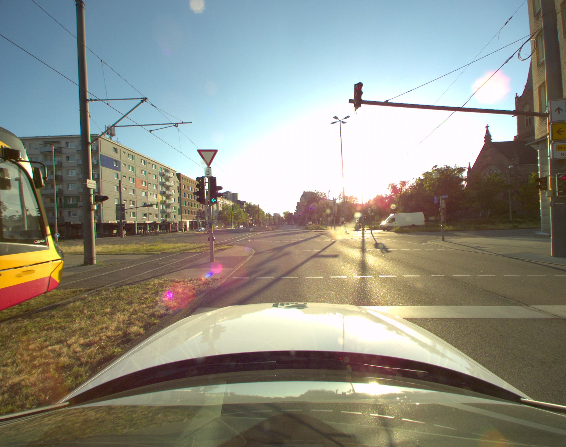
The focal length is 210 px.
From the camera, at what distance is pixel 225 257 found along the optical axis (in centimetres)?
998

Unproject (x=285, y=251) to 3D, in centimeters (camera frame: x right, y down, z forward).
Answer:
(-7, 158, 1140)

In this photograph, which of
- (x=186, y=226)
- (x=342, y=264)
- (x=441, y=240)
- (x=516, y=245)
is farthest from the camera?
(x=186, y=226)

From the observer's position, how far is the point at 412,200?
2753 inches

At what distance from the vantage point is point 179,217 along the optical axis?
73.7 m

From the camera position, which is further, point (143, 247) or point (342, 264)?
point (143, 247)

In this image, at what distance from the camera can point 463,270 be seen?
6491mm

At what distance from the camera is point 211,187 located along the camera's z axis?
8.63 meters

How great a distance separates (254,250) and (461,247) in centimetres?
1178

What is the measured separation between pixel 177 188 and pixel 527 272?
272 ft

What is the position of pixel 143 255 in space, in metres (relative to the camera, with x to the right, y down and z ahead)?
(-7.65, 1.77, 11.31)

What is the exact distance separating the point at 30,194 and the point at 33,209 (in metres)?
0.28

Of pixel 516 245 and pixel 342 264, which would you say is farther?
pixel 516 245

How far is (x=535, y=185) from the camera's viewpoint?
864cm

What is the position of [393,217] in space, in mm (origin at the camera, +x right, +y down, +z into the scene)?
(17320, -703, 34420)

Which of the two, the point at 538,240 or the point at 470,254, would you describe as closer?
the point at 470,254

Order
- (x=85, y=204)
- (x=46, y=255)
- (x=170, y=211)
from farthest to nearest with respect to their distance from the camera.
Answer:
(x=170, y=211), (x=85, y=204), (x=46, y=255)

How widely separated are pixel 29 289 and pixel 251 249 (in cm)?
921

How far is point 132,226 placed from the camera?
196 feet

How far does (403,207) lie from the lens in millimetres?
73329

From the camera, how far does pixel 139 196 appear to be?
5447 centimetres

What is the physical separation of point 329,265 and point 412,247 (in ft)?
26.2

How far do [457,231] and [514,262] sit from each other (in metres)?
21.4
